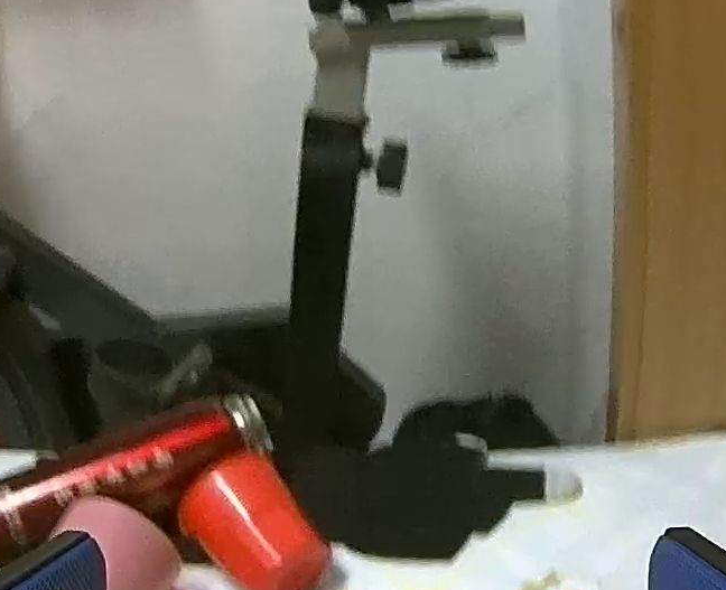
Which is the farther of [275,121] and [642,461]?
[275,121]

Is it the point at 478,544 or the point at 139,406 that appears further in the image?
the point at 139,406

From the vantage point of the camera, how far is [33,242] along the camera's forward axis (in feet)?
3.069

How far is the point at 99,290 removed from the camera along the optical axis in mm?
941

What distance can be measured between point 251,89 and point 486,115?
310 millimetres

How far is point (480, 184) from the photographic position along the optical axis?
109.6cm

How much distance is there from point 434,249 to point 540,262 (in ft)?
0.486

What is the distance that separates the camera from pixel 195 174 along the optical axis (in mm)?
1144

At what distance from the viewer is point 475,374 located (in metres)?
1.229

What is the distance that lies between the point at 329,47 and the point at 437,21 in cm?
10.2

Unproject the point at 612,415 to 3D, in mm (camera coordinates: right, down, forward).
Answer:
(168, 81, 545)

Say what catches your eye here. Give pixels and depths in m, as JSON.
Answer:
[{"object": "red metal bottle", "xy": [114, 471], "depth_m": 0.454}, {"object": "red cup", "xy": [254, 527], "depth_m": 0.412}]

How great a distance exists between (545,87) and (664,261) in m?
0.618

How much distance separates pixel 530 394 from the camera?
1238mm

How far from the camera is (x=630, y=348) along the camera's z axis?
498mm

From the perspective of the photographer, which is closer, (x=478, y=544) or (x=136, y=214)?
(x=478, y=544)

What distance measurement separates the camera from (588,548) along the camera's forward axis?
437 mm

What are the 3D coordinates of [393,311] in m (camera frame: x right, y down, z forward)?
(0.044, 0.024, 1.197)
